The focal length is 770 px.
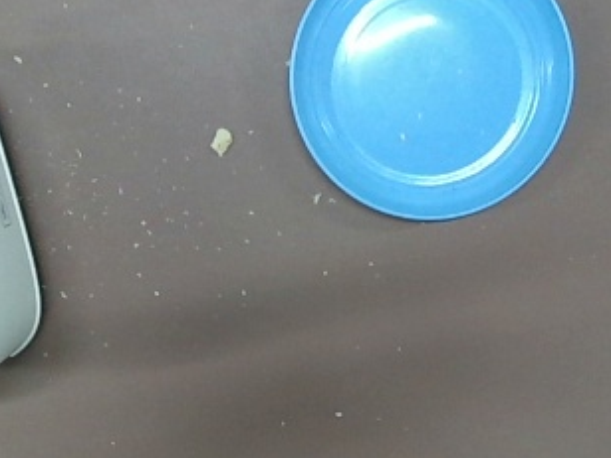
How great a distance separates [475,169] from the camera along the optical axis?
555mm

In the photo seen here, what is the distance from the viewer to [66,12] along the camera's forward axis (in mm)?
545

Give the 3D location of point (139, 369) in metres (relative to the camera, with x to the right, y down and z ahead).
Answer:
(-0.126, 0.107, 0.586)

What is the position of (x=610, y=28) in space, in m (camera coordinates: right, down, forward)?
(0.220, -0.145, 0.551)

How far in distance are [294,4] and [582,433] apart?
391 millimetres

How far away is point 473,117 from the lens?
1.803 feet

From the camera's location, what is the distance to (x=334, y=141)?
1.796ft

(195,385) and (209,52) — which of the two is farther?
(195,385)

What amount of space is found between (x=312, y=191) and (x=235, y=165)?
0.060 m

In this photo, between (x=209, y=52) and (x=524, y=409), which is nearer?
(x=209, y=52)

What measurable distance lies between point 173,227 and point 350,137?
14.6 cm

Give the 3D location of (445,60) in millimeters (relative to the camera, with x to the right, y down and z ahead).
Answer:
(99, -120, 543)

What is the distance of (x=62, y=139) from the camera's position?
0.559 m

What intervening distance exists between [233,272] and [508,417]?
0.785ft

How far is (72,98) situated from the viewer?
21.82 inches

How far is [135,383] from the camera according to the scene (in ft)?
1.927

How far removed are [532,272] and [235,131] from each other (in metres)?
0.245

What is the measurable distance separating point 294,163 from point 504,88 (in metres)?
0.160

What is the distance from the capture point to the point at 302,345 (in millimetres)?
584

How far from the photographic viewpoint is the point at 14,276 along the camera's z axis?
20.61 inches
